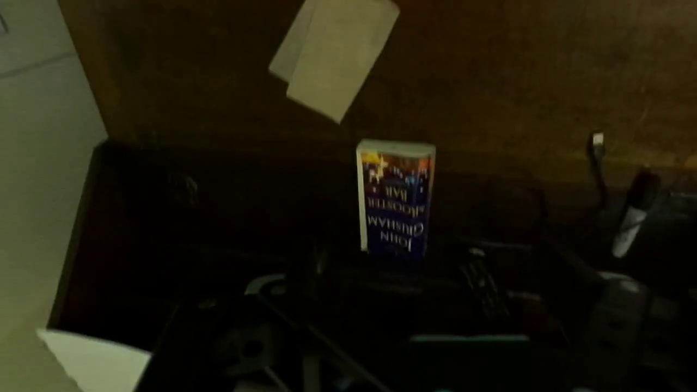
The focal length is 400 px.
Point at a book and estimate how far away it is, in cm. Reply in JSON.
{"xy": [395, 162], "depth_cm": 54.7}
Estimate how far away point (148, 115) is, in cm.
66.0
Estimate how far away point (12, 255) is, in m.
0.848
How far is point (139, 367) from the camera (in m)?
0.624
